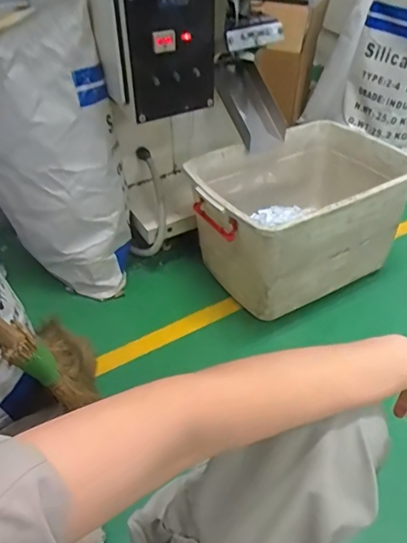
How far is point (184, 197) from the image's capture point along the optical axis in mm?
1446

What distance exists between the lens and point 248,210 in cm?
145.6

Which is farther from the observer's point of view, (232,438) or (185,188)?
(185,188)

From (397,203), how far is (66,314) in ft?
3.105

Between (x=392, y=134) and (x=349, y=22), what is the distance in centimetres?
71.8

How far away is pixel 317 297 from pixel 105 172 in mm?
646

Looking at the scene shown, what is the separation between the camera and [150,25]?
3.347 ft

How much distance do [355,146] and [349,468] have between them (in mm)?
1161

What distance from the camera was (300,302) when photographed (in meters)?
1.217

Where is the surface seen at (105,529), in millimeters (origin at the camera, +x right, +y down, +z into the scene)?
(-175, 462, 840)

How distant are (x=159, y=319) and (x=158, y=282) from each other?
0.109 metres

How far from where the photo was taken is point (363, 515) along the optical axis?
40.3 centimetres

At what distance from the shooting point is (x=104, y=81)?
3.865ft

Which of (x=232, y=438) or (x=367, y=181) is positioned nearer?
(x=232, y=438)

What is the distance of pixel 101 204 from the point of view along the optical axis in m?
1.228

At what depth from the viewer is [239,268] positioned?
1.141 metres

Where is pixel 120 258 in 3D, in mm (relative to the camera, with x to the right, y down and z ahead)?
(-228, -36, 1302)

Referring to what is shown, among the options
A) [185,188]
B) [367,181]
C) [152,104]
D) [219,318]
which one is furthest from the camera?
[185,188]

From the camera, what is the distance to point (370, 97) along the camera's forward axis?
1.691 m

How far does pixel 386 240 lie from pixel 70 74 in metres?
0.913

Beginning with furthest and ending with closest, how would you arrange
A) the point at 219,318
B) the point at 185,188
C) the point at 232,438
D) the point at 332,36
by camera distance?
the point at 332,36 → the point at 185,188 → the point at 219,318 → the point at 232,438

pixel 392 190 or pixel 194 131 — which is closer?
pixel 392 190

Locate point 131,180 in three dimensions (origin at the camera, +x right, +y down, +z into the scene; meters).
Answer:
(-0.226, -0.287, 1.499)
